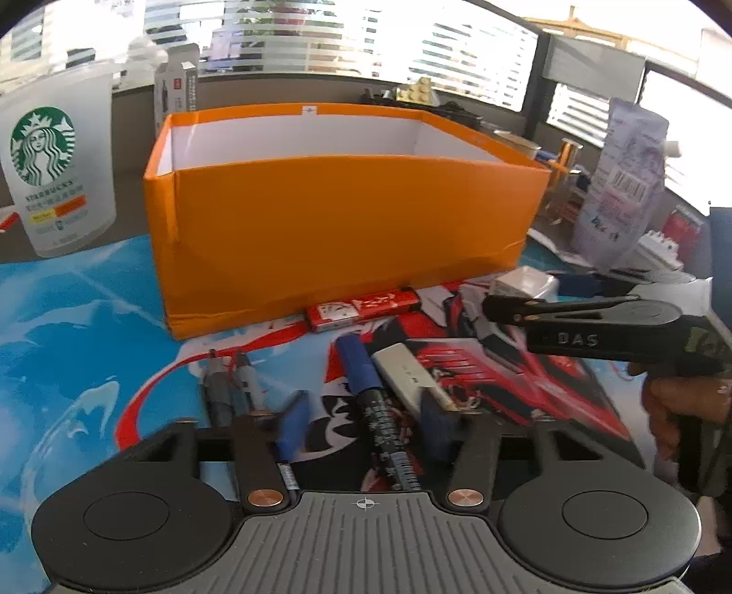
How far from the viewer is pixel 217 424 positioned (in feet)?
0.47

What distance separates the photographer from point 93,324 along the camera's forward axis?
0.18 meters

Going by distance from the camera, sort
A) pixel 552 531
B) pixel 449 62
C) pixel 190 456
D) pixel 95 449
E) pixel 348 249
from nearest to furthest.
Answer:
pixel 552 531 < pixel 190 456 < pixel 95 449 < pixel 348 249 < pixel 449 62

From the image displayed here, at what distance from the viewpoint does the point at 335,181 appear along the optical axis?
0.16 meters

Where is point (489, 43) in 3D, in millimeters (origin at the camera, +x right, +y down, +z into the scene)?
(237, -528, 472)

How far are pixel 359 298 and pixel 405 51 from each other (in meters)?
0.50

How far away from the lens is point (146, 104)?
0.35 meters

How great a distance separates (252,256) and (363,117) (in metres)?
0.25

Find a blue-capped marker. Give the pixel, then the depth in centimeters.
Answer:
(371,397), 16.3 centimeters

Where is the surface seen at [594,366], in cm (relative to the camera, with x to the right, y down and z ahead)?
(17.6, 3.9, 21.9)

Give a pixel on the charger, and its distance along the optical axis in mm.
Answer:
(526, 281), 231 mm

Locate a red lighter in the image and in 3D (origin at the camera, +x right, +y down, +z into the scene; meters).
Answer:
(362, 309), at (-0.003, -0.004, 0.215)

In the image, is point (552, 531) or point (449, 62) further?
point (449, 62)

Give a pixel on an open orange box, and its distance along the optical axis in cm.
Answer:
[338, 228], 18.2 cm

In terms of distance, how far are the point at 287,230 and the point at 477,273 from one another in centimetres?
17.0

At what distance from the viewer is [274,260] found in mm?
177

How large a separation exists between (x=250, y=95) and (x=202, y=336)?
0.42 meters

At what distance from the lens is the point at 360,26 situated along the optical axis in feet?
1.30

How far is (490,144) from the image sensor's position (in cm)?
28.6

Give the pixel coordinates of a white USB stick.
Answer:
(407, 375)

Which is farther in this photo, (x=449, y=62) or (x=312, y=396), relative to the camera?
(x=449, y=62)

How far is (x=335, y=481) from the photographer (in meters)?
0.14
